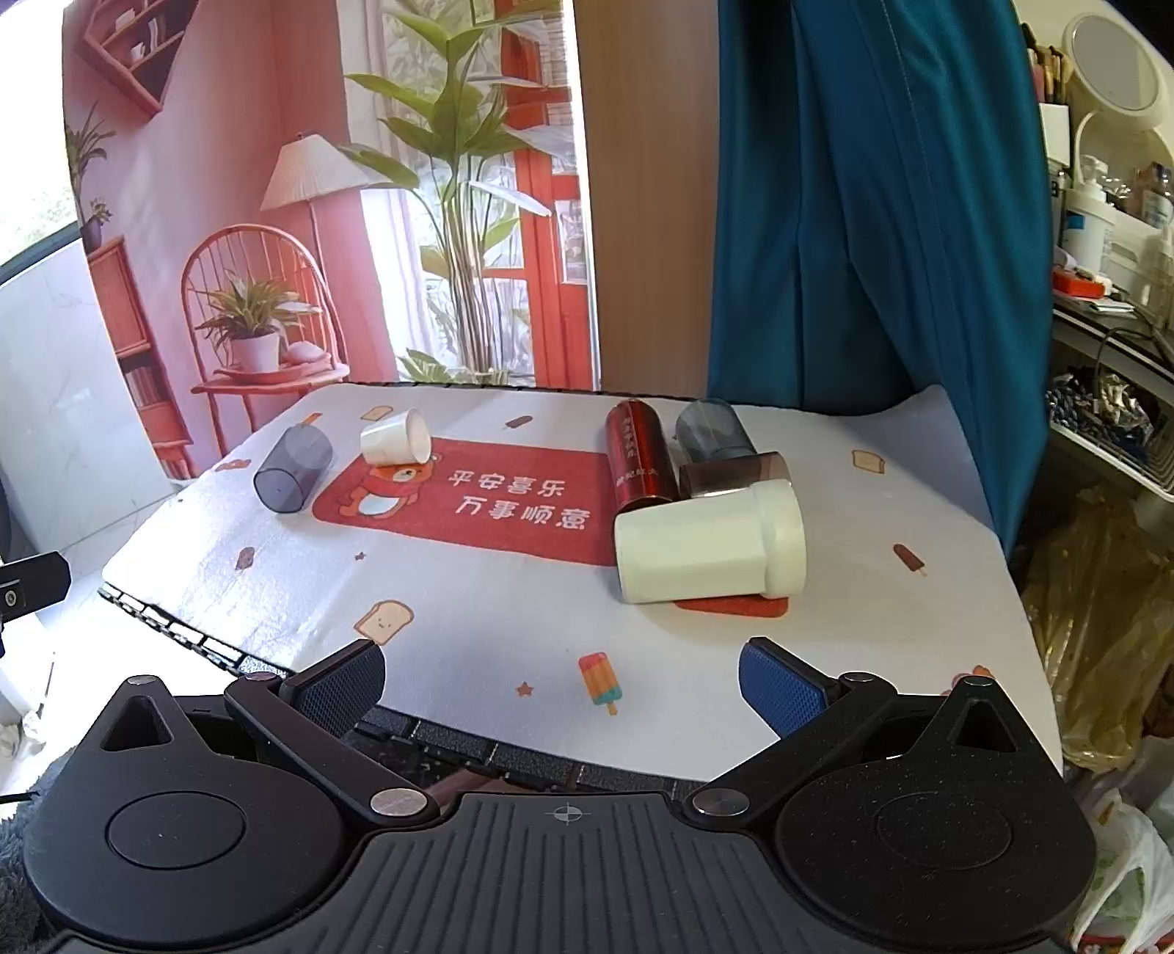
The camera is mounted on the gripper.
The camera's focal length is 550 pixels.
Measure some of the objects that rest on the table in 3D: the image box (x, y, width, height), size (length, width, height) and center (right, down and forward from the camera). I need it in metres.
- white paper cup: [614, 479, 192, 124]; [0.138, 0.051, 0.090]; [0.091, 0.060, 0.399] m

